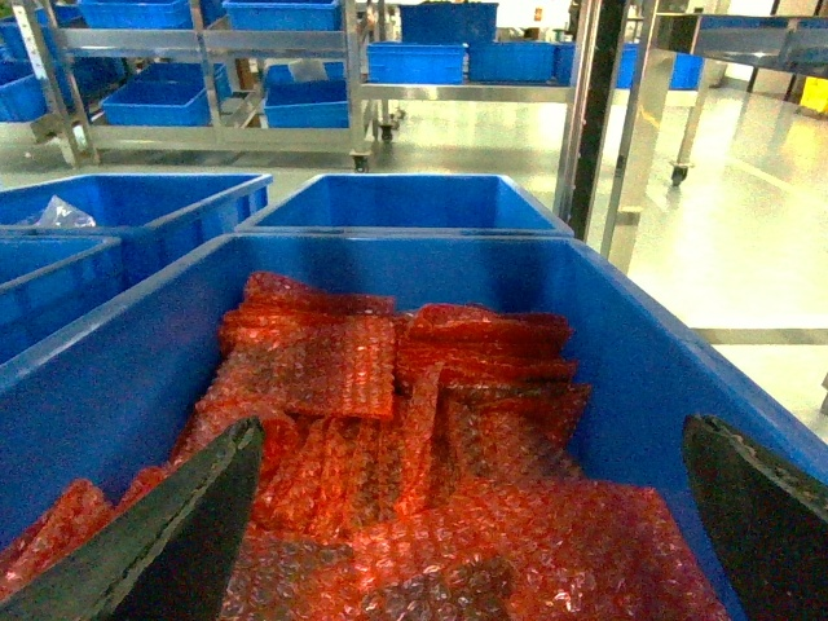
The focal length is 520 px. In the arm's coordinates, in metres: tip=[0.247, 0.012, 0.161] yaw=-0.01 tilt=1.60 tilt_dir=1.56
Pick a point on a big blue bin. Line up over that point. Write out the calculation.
Big blue bin: at (56, 278)
Going straight down, the gripper lands: below the image
Offset right in the image ≈ -0.304 m
Offset up in the image ≈ 0.299 m
Image right, in the arm's axes = (cos(yaw), sin(yaw)) = (cos(-0.01), sin(-0.01)) = (1.000, -0.010)
Image up, in the arm's axes = (-sin(yaw), cos(yaw)) = (0.010, 1.000)
Move = offset right × image right + offset up × image up = -0.304 × (1.000, -0.010) + 0.299 × (0.010, 1.000) = (-0.301, 0.302) m
Target = tip + move = (0.247, 0.012) + (-0.301, 0.302) = (-0.054, 0.314) m
Length of the move = √((-0.301)² + 0.302²) = 0.426 m
Lined up before the move (within 0.02 m)? 0.426 ≥ 0.02, so no
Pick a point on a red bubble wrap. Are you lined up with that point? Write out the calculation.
Red bubble wrap: at (82, 511)
Going straight down, the gripper lands: below the image
Offset right in the image ≈ -0.169 m
Offset up in the image ≈ 0.091 m
Image right, in the arm's axes = (cos(yaw), sin(yaw)) = (cos(-0.01), sin(-0.01)) = (1.000, -0.010)
Image up, in the arm's axes = (-sin(yaw), cos(yaw)) = (0.010, 1.000)
Move = offset right × image right + offset up × image up = -0.169 × (1.000, -0.010) + 0.091 × (0.010, 1.000) = (-0.168, 0.093) m
Target = tip + move = (0.247, 0.012) + (-0.168, 0.093) = (0.079, 0.105) m
Length of the move = √((-0.168)² + 0.093²) = 0.192 m
Lined up (within 0.02 m)? 0.192 ≥ 0.02, so no
